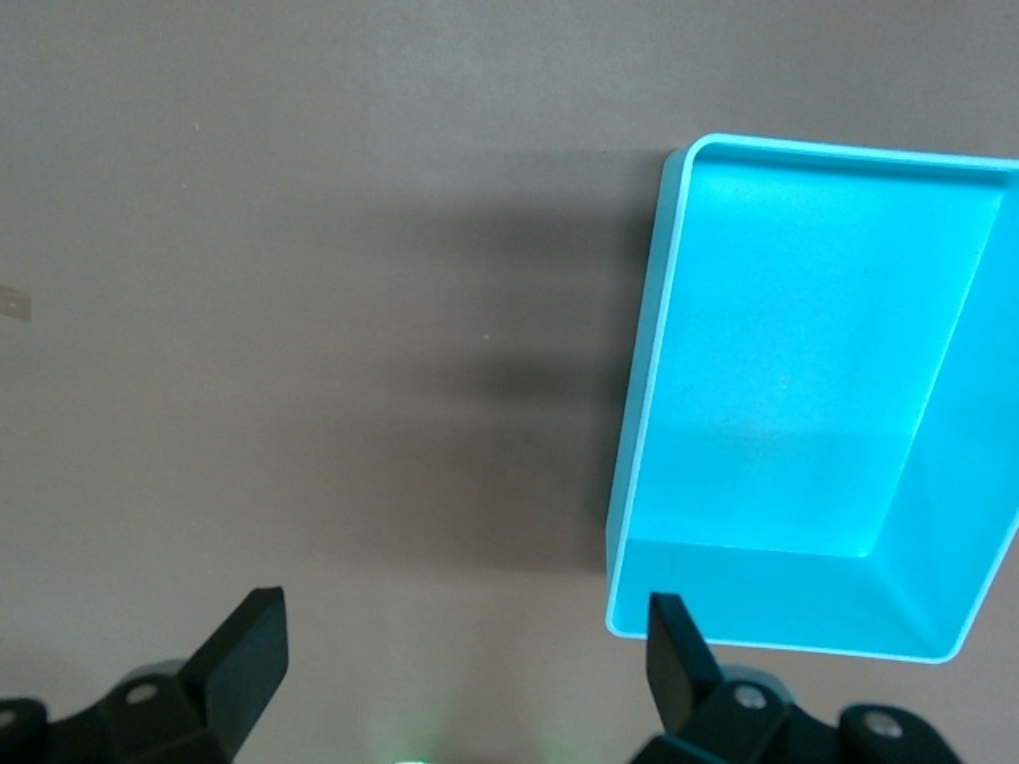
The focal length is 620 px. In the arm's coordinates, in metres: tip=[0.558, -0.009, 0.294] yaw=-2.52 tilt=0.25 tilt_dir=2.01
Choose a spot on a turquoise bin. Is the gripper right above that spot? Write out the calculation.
Turquoise bin: pixel (644, 414)
Spot straight below the gripper: (511, 323)
Gap right in the picture ≈ 0.080 m
Gap up in the picture ≈ -0.029 m
Picture right, in the arm's axes = (cos(yaw), sin(yaw)) = (cos(-2.52), sin(-2.52)) = (-0.813, -0.582)
Picture up, in the arm's axes = (-sin(yaw), cos(yaw)) = (0.582, -0.813)
Move = gap right * picture right + gap up * picture up = 0.080 * (-0.813, -0.582) + (-0.029) * (0.582, -0.813) = (-0.082, -0.023) m
Target = tip + move = (0.558, -0.009) + (-0.082, -0.023) = (0.476, -0.032) m
Length of the move = sqrt((-0.082)^2 + (-0.023)^2) = 0.085 m
Lined up (within 0.02 m)? 0.085 >= 0.02, so no
